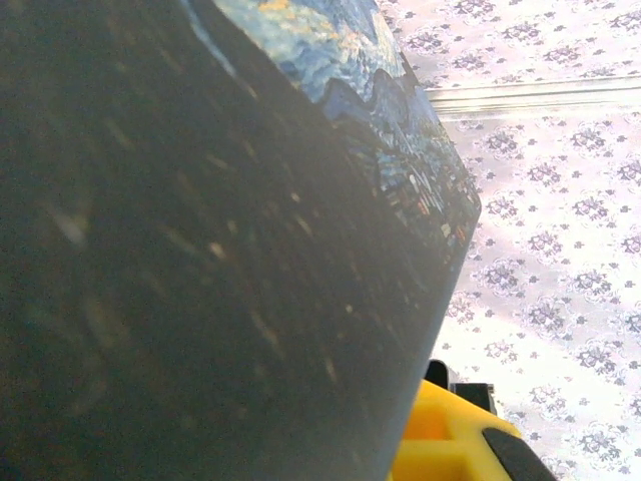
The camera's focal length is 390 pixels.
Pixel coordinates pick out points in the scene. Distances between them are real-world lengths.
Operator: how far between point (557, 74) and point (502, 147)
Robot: Best guess: 0.127 metres.
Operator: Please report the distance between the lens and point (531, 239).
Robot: Roughly 0.603 metres from the viewpoint.
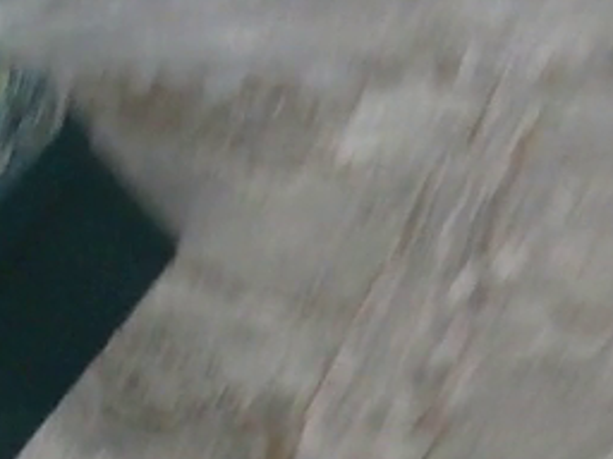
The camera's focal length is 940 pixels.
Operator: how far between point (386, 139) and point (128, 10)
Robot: Best guess: 0.136 metres.
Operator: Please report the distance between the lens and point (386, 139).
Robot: Roughly 0.332 metres from the viewpoint.
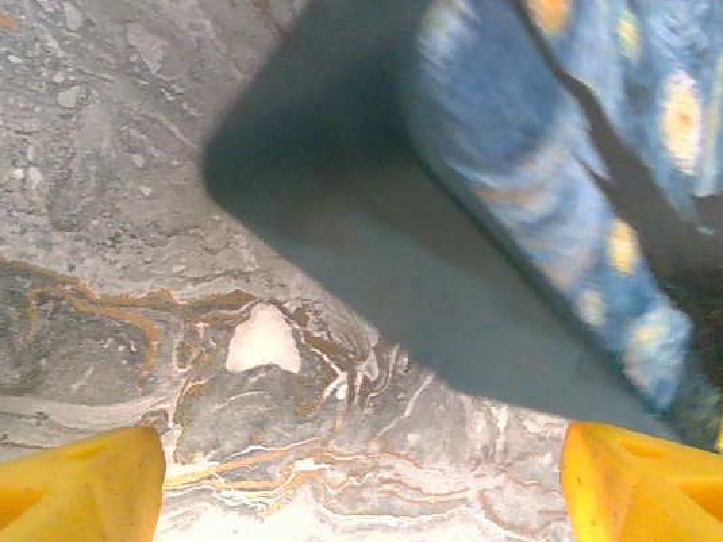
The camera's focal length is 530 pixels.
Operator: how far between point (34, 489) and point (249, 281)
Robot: Best guess: 0.076 metres.
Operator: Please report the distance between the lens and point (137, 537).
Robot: Roughly 0.083 metres from the viewpoint.
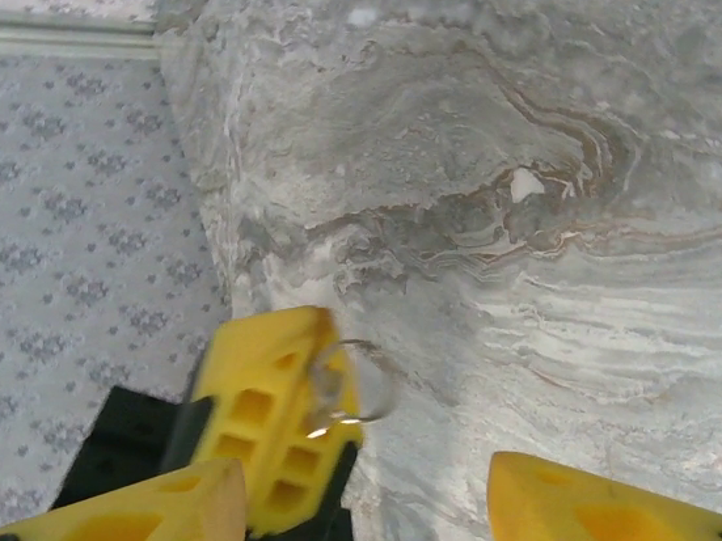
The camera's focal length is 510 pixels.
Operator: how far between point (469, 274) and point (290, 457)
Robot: Best guess: 0.213 metres.
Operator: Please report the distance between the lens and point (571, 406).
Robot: Roughly 0.285 metres from the viewpoint.
